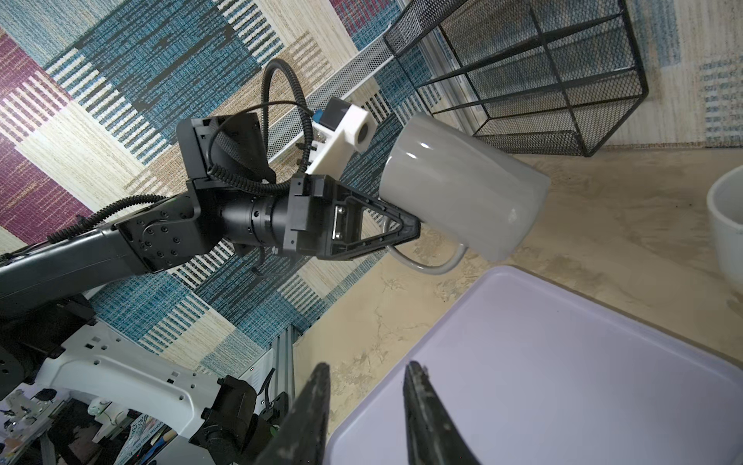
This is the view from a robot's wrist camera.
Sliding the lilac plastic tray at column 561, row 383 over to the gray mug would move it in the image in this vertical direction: up.
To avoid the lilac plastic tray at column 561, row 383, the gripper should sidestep left.
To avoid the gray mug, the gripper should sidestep left.
